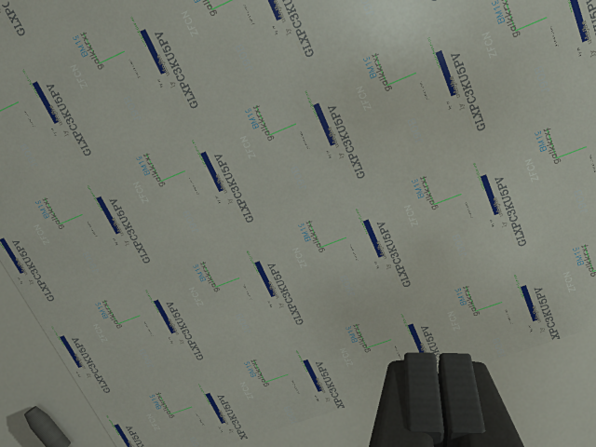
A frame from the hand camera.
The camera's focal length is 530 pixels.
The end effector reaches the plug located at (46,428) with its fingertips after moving 0.169 m left, 0.128 m down and 0.090 m forward.
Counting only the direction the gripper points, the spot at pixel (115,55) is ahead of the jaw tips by 0.129 m.
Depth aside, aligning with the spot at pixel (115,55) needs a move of 0.117 m left and 0.036 m up.
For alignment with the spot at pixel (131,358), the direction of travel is left.
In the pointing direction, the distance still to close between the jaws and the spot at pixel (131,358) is 0.102 m.
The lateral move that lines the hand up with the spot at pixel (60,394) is 0.164 m left.
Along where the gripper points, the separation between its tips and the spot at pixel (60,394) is 0.099 m.
